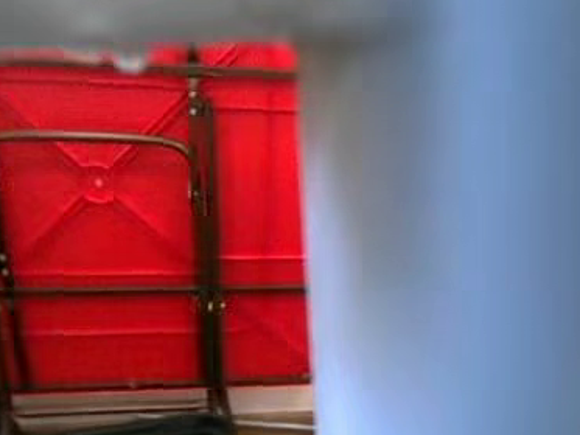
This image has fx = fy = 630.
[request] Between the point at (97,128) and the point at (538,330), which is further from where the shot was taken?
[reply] the point at (97,128)
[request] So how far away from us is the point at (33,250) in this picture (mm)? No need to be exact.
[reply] 1098 millimetres
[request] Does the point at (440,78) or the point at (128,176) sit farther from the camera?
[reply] the point at (128,176)
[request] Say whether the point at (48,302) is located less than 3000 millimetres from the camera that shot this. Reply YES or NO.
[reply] YES
